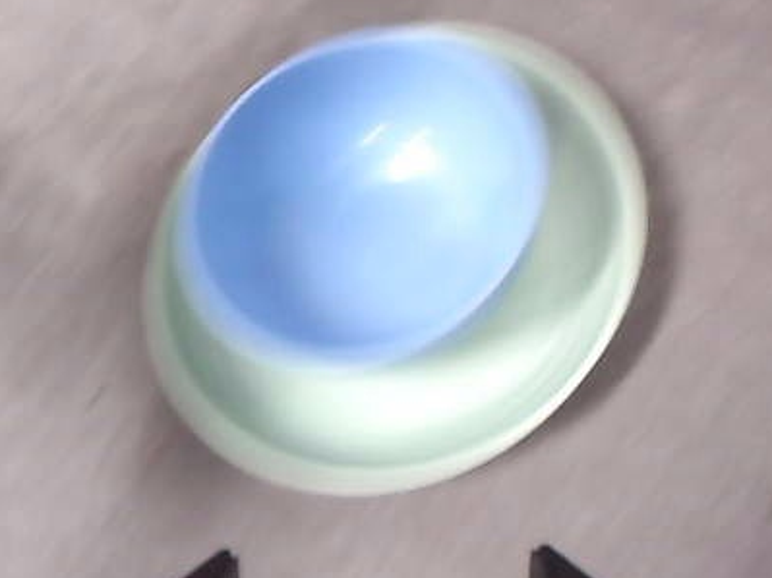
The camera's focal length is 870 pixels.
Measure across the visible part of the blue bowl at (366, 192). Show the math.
Real size ≈ 13.0 cm
Edges: (322, 360), (408, 27)
Size in pixels = √((408 − 322)² + (360 − 27)²) = 344 px
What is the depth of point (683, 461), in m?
0.30
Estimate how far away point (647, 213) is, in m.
0.34
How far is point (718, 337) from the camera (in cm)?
31.4
